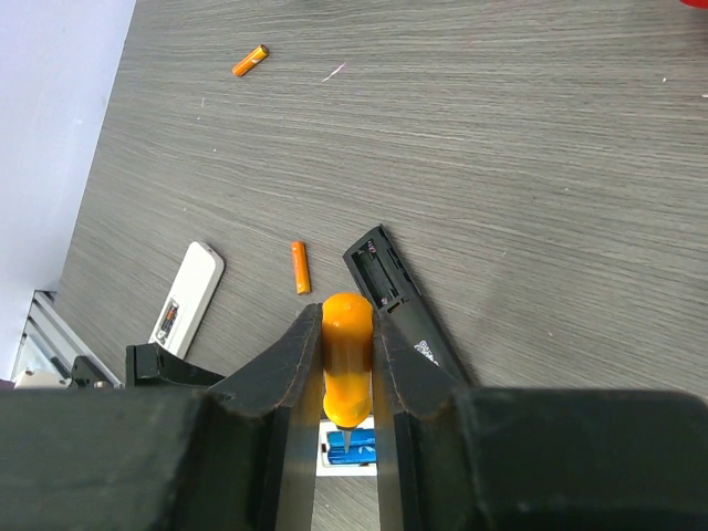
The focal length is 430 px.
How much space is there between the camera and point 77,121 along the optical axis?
64.5 centimetres

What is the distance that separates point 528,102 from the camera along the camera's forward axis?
0.262m

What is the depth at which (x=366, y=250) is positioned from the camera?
1.001ft

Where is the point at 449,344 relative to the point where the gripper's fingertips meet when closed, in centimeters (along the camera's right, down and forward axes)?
(6.0, 3.0, 11.3)

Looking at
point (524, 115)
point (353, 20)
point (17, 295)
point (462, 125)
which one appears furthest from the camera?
point (17, 295)

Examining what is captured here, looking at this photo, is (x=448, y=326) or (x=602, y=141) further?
(x=448, y=326)

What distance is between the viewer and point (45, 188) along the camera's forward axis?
642 millimetres

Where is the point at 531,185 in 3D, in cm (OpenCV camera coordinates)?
(10.4, -4.7, 25.5)

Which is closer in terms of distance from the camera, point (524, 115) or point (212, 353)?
point (524, 115)

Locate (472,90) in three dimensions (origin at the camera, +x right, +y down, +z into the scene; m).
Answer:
(0.077, -0.116, 0.285)

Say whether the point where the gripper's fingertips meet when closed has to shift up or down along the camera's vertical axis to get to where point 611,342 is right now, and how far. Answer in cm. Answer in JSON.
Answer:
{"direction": "down", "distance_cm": 2.2}

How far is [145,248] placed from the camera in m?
0.503

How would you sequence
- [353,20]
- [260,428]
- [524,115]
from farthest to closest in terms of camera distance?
[353,20], [524,115], [260,428]

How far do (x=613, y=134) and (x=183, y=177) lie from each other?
41.0cm

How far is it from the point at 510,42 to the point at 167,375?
0.294 meters

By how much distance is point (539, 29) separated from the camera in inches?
10.37

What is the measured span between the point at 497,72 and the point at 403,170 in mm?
87

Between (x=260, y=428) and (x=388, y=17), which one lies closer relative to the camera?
(x=260, y=428)

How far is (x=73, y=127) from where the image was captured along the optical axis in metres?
0.643

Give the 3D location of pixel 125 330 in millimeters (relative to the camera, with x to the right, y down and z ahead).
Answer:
(-271, 77, 507)

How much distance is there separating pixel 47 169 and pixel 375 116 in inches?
22.21

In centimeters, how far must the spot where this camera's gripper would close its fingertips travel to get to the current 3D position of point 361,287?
15.3

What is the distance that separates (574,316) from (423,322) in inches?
3.34

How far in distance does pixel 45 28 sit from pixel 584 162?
70.1 centimetres

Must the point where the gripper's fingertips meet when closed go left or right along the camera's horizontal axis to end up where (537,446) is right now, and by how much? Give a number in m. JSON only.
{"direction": "right", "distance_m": 0.016}

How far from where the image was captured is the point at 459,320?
0.270 meters

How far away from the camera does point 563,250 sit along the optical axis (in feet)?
0.788
